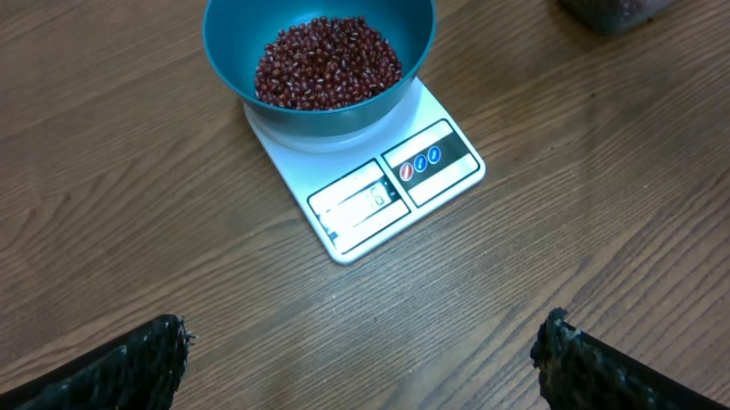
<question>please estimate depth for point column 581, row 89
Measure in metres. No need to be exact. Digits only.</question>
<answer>0.36</answer>
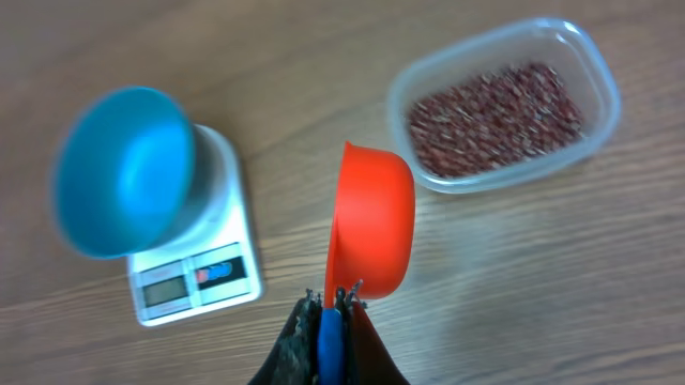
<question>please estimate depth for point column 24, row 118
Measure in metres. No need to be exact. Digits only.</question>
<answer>0.55</answer>
